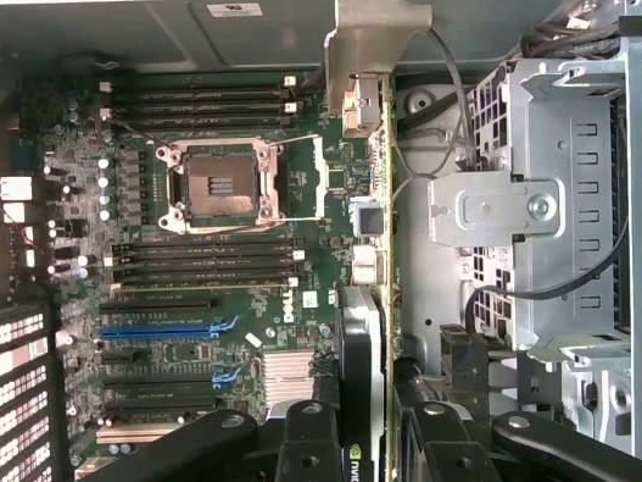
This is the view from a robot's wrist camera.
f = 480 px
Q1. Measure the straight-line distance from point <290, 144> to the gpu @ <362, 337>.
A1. 0.279 metres.

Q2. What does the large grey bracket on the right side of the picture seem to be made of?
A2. It seems to be made of metal.

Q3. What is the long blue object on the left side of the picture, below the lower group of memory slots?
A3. It is a blue expansion card slot on the motherboard.

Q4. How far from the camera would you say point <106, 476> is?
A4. 0.082 metres.

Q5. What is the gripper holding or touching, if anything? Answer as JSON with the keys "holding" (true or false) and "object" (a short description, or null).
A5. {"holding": true, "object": "black and silver card with an NVIDIA label"}

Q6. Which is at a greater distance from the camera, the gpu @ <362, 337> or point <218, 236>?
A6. Point <218, 236>.

